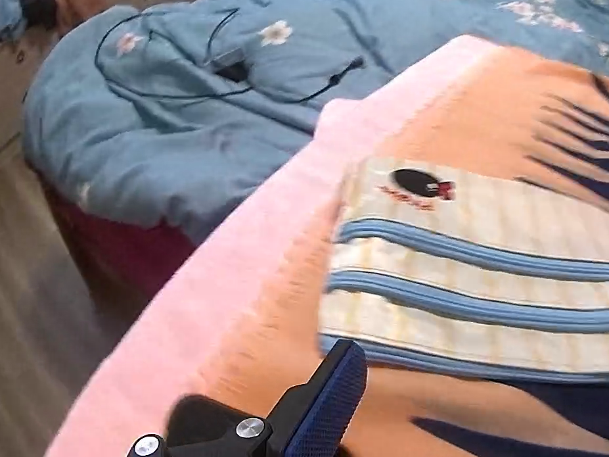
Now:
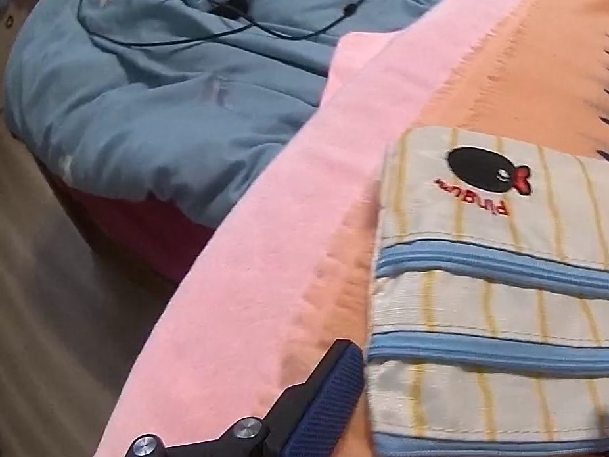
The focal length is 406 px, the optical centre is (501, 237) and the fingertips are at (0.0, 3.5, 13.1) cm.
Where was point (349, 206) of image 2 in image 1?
[320, 205]
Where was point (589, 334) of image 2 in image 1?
[488, 292]
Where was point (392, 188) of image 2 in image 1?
[351, 192]
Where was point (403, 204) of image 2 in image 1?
[357, 201]
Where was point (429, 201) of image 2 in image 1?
[375, 199]
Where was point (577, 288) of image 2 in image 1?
[481, 261]
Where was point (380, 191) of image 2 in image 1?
[343, 193]
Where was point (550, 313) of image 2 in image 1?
[457, 275]
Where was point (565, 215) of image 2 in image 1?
[477, 213]
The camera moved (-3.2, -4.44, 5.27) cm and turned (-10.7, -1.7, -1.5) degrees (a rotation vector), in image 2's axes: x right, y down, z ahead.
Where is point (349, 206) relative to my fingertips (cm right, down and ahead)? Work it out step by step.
In image 1: (320, 205)
Lens distortion: large, but it has little effect on this depth
Corrected for the turn = (320, 205) rotated by (10.7, 1.7, 1.5) degrees = (330, 123)
Parallax in y = 123 - 206 = -83 px
Pixels from centre = 123 - 237 = -114 px
Depth = (focal length · move down - pixels from centre · move ahead) / parallax = (406 · (-4.44) - (-114) · 5.27) / (-83) = (-1802.64 - (-600.78)) / (-83) = -1201.86 / (-83) = 14.5 cm
Right of the camera ≈ -5.7 cm
Down from the camera ≈ -1.2 cm
Offset = (right, down, depth) - fingertips = (-5.7, -1.2, 14.5) - (0.0, 3.5, 13.1) = (-5.7, -4.7, 1.4) cm
If I closed now, would that point be between the fingertips? no
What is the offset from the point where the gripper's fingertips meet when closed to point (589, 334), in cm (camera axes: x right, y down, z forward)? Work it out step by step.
In image 1: (488, 292)
Lens distortion: small
Corrected for the turn = (488, 292) rotated by (10.7, 1.7, 1.5) degrees = (500, 216)
Parallax in y = 216 - 334 = -118 px
Pixels from centre = 216 - 237 = -21 px
Depth = (focal length · move down - pixels from centre · move ahead) / parallax = (406 · (-4.44) - (-21) · 5.27) / (-118) = (-1802.64 - (-110.67)) / (-118) = -1691.97 / (-118) = 14.3 cm
Right of the camera = (x - centre x) · depth / focal length = (589 - 501) · 14.3 / 406 = 3.1 cm
Down from the camera = (y - centre y) · depth / focal length = (334 - 237) · 14.3 / 406 = 3.4 cm
Offset = (right, down, depth) - fingertips = (3.1, 3.4, 14.3) - (0.0, 3.5, 13.1) = (3.1, -0.1, 1.2) cm
If I closed now, would that point be between the fingertips? maybe
